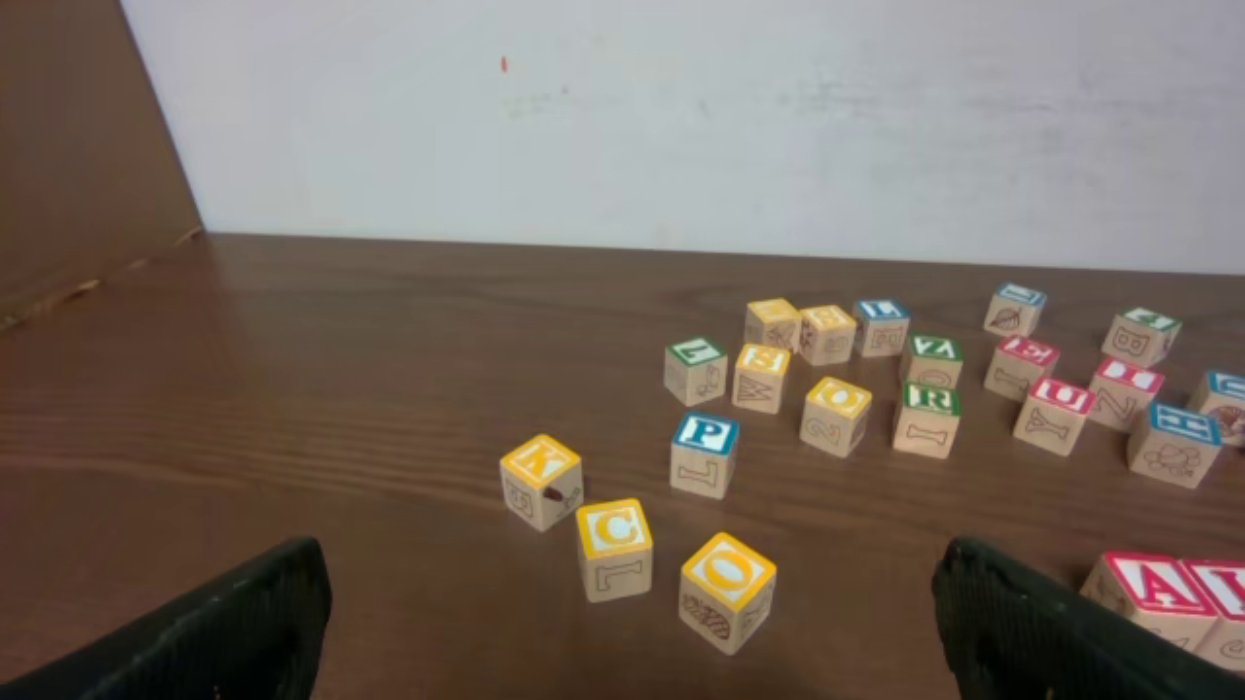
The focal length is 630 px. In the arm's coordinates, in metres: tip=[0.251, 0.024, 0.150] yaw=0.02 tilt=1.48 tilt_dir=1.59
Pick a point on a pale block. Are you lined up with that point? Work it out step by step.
Pale block: pixel (615, 537)
Going straight down, the gripper lands: below the image
Offset right in the image ≈ -0.003 m
Offset up in the image ≈ 0.129 m
Image right, in the arm's axes = (cos(yaw), sin(yaw)) = (cos(0.02), sin(0.02)) = (1.000, 0.020)
Image up, in the arm's axes = (-sin(yaw), cos(yaw)) = (-0.020, 1.000)
Move = offset right * image right + offset up * image up = -0.003 * (1.000, 0.020) + 0.129 * (-0.020, 1.000) = (-0.006, 0.129) m
Goal = tip + move = (0.251, 0.024) + (-0.006, 0.129) = (0.245, 0.153) m
Distance to move = sqrt((-0.006)^2 + 0.129^2) = 0.129 m
Lined up (within 0.02 m)? 0.129 >= 0.02, so no
